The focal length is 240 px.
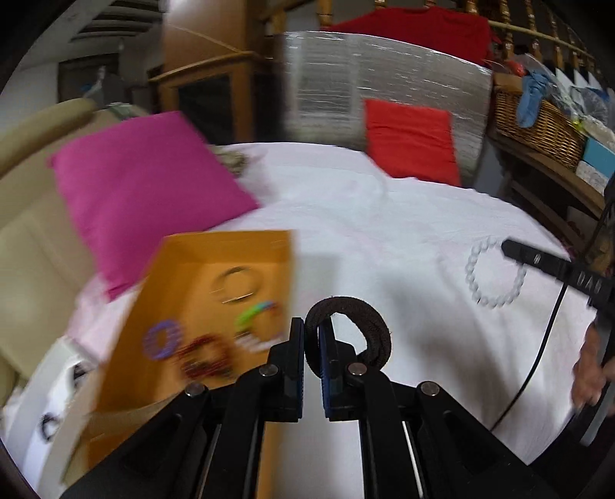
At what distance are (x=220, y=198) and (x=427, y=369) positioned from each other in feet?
1.51

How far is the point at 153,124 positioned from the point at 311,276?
0.47 meters

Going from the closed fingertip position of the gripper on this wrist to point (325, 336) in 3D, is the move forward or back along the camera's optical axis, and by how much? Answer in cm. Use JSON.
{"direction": "back", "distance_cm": 3.2}

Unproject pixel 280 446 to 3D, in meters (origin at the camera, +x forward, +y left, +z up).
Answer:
(0.171, 0.025, -0.173)

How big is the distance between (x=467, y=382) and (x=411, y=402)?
0.718ft

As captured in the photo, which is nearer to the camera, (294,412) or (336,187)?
(294,412)

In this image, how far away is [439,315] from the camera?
27.6cm

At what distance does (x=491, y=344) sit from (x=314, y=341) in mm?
276

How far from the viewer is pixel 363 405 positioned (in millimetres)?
62

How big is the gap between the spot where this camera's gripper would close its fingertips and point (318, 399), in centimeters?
12.7

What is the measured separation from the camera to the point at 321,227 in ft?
1.41

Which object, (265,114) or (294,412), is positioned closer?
(294,412)

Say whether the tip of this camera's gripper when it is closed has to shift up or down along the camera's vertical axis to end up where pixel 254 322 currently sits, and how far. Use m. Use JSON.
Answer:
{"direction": "down", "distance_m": 0.036}

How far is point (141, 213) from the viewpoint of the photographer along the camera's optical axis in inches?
12.29

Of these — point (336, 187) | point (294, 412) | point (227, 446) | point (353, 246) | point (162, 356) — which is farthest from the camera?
point (336, 187)

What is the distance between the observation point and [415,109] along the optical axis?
0.77m

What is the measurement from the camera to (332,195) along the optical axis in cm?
55.8

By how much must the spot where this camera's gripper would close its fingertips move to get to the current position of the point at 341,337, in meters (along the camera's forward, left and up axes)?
(0.124, -0.040, -0.049)

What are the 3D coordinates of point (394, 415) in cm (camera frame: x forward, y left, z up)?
(5.4, -2.5, -4.3)

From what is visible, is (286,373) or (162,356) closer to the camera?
(286,373)

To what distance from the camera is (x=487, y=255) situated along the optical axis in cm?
36.2

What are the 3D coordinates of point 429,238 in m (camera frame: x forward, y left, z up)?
(0.403, -0.233, 0.047)

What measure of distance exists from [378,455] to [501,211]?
0.82 m

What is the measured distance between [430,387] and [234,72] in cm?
96.6

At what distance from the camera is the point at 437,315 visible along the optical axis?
276 mm

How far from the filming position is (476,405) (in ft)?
0.57

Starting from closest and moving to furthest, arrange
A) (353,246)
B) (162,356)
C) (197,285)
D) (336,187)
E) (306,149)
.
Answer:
(162,356) < (197,285) < (353,246) < (336,187) < (306,149)
